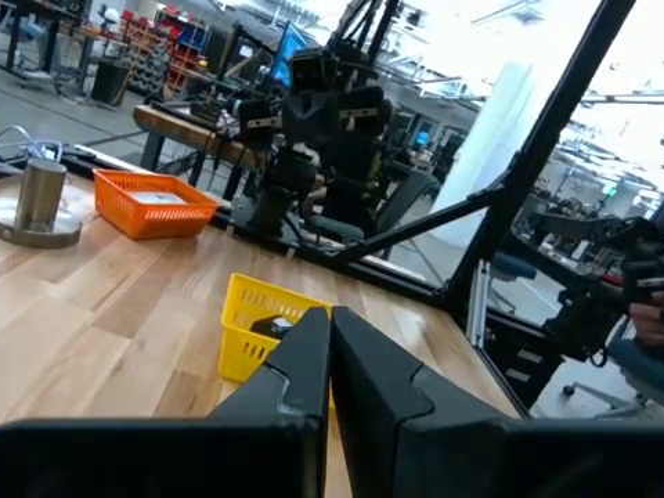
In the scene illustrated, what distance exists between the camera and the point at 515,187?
787 millimetres

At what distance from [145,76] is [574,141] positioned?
4.09 m

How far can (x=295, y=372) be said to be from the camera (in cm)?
7.1

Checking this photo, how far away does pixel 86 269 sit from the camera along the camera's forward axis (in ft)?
1.53

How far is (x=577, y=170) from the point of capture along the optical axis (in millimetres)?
4379

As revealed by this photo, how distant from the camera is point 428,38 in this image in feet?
14.52

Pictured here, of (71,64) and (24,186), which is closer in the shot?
(24,186)

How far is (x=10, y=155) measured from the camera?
1.962 feet

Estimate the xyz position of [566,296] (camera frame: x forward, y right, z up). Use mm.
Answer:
(904, 453, -93)

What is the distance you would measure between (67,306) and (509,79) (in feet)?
14.95

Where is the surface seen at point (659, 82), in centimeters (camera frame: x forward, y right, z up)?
(414.3, 285.0, 146.0)

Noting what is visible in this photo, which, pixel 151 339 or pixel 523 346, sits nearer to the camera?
pixel 151 339

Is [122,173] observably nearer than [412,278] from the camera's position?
Yes

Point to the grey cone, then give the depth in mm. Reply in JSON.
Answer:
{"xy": [35, 206], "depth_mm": 467}

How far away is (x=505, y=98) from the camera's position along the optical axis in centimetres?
424.9

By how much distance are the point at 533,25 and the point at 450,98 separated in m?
0.93

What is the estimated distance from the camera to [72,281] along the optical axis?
435mm

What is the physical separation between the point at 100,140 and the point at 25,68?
1.70 metres
